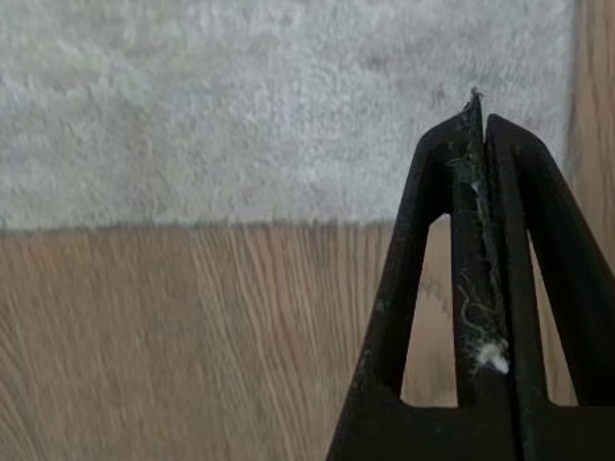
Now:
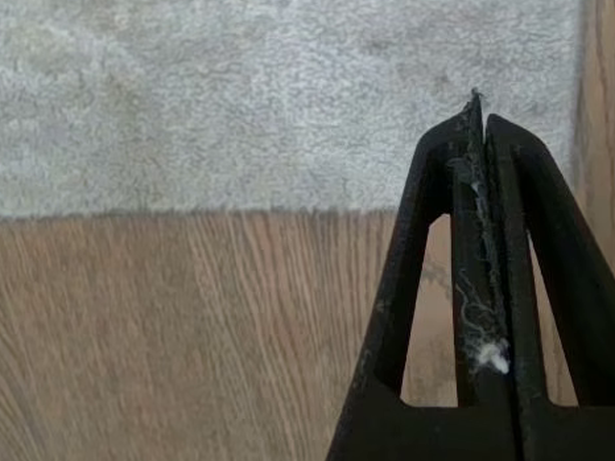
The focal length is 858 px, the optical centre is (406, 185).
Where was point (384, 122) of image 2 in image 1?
[383, 135]
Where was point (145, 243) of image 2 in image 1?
[149, 256]
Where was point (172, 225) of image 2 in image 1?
[175, 237]
